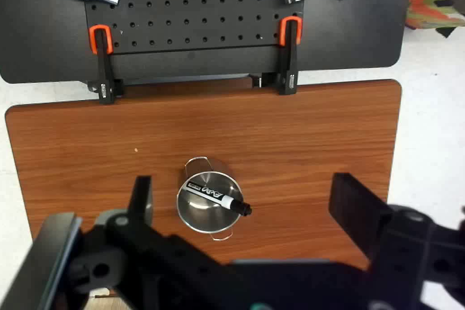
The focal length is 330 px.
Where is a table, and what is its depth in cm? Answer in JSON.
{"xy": [325, 121], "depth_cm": 50.4}
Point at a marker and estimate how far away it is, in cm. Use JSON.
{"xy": [218, 197], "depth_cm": 48.6}
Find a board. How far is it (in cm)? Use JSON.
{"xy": [213, 29], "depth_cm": 47.0}
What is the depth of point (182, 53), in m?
0.49
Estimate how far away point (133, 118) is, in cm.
50.5
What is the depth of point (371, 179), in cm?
53.6
